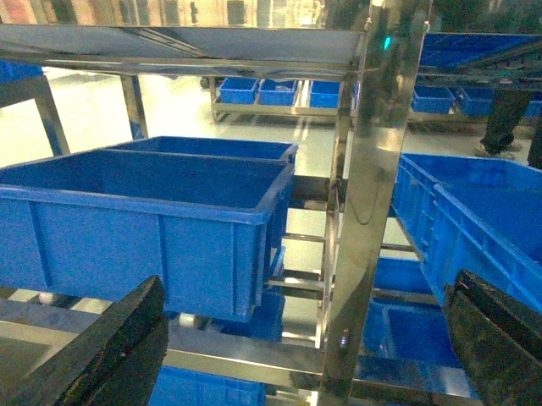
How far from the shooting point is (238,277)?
1.499 ft

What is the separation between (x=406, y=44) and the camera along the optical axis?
231 millimetres

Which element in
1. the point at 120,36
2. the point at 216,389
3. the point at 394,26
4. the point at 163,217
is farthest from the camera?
the point at 216,389

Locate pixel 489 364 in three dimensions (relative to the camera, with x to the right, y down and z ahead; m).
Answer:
(0.052, 0.038, 0.083)

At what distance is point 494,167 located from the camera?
3.275 ft

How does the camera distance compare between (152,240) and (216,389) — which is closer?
(152,240)

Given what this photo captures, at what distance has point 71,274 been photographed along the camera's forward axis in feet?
1.658

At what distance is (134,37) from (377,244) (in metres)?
0.332

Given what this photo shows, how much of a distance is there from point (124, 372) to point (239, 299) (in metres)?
0.403

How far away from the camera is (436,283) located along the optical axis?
1.837 feet

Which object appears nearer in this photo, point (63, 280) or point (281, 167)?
point (63, 280)

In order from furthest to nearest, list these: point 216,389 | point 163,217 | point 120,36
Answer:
1. point 216,389
2. point 163,217
3. point 120,36

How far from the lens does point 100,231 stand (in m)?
0.464

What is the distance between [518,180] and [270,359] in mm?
857

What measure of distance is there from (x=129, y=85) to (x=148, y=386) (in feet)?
3.650

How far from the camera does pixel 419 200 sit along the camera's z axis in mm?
738

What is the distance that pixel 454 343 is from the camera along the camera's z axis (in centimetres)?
10.5

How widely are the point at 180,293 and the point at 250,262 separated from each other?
11.6 cm

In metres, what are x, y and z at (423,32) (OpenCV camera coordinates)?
(0.097, -0.120, 0.228)

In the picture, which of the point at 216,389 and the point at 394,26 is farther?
the point at 216,389

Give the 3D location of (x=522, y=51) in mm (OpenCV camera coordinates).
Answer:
(289, -192, 405)

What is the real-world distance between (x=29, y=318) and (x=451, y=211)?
647mm

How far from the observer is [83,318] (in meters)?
0.483
